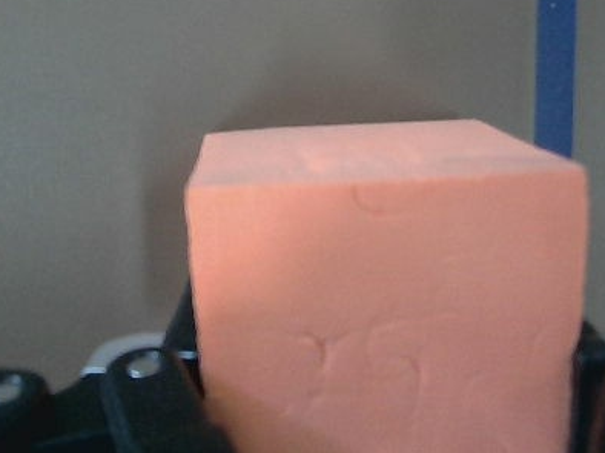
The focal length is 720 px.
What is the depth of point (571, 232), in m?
0.108
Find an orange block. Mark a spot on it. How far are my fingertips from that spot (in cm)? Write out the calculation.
Where the fingertips would meet: at (365, 296), depth ≈ 15.9 cm
Orange block: at (387, 271), depth ≈ 10.6 cm
Ahead = object depth - fingertip depth = 10.6 - 15.9 = -5.3 cm
Right of the fingertips ≈ -0.1 cm
Down from the fingertips ≈ -1.7 cm
Straight-line distance = √(ahead² + right² + down²) = √((-5.3)² + (-0.1)² + (-1.7)²) = 5.6 cm
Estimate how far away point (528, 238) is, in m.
0.108
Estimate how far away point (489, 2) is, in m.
0.164
